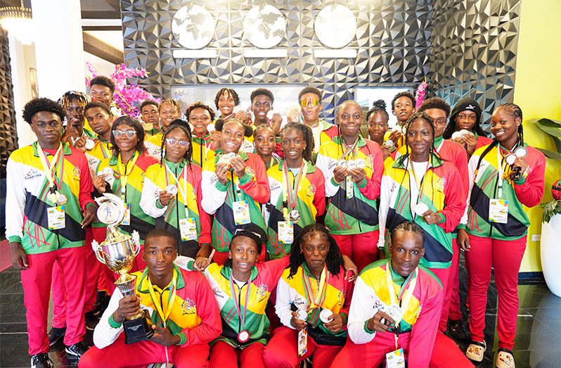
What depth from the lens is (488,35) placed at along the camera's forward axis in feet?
17.9

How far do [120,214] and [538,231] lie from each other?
4.80 metres

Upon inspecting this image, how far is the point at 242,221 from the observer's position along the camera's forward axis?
120 inches

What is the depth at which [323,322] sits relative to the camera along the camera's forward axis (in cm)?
266

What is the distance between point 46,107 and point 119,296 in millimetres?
1570

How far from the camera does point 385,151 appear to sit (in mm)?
3777

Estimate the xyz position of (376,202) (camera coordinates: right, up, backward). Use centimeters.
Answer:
(83, -16, -332)

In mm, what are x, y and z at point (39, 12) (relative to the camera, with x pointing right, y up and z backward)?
(-3160, 2245, -5000)

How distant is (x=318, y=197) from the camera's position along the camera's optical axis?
3.32m

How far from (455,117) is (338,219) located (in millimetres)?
1670

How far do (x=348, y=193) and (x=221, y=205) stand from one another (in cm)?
105

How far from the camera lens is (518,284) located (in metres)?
4.72

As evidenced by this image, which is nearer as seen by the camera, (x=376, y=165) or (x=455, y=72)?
(x=376, y=165)

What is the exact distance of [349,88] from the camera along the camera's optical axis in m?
7.87

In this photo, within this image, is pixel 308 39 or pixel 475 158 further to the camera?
pixel 308 39

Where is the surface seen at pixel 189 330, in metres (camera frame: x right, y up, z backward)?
(-0.62, -0.99, -2.59)

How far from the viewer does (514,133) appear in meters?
3.12

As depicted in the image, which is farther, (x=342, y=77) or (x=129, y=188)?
(x=342, y=77)

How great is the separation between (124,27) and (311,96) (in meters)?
5.34

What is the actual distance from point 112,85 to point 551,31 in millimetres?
5147

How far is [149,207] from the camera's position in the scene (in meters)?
3.10

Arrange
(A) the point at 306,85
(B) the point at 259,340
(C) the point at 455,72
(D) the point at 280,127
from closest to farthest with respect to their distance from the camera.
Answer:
(B) the point at 259,340 → (D) the point at 280,127 → (C) the point at 455,72 → (A) the point at 306,85

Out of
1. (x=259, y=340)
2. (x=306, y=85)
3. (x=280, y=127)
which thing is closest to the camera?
(x=259, y=340)
